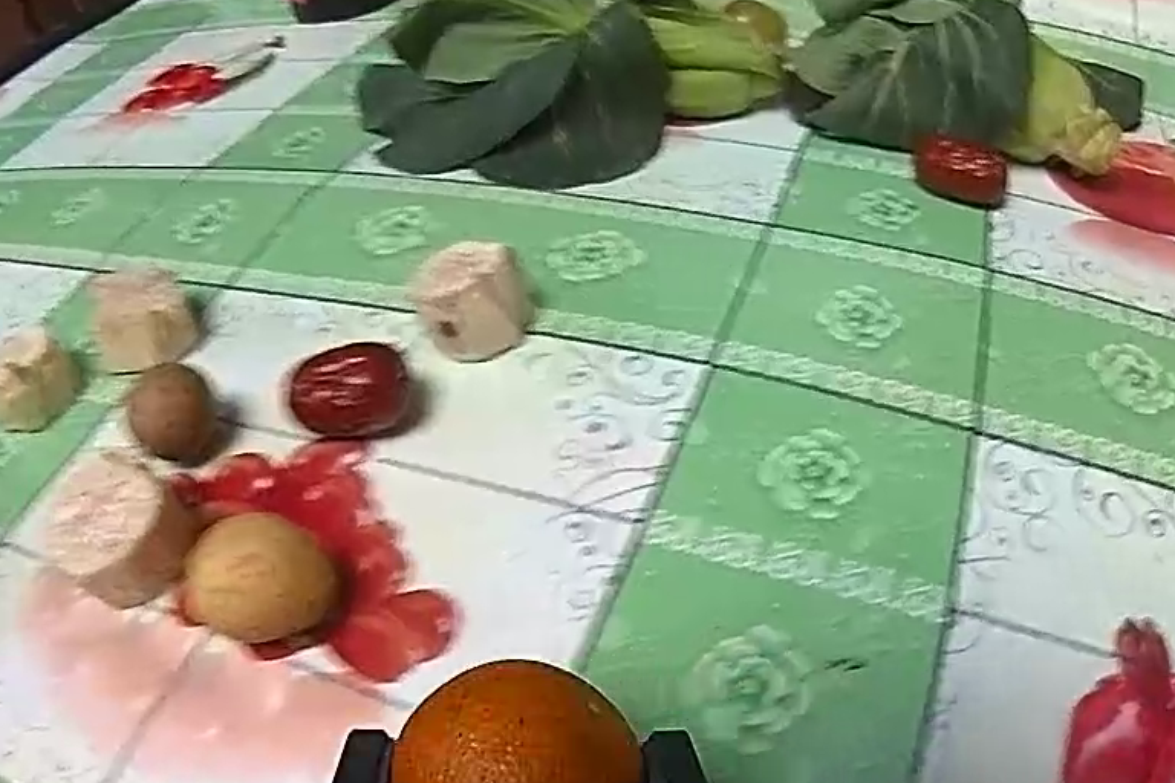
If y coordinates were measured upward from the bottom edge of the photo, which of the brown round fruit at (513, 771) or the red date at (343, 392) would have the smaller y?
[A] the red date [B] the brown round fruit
B
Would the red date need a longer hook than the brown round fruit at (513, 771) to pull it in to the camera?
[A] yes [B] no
A
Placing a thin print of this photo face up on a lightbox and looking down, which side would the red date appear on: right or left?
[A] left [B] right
A
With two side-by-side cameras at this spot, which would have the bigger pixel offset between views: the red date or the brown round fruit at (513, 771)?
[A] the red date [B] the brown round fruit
B
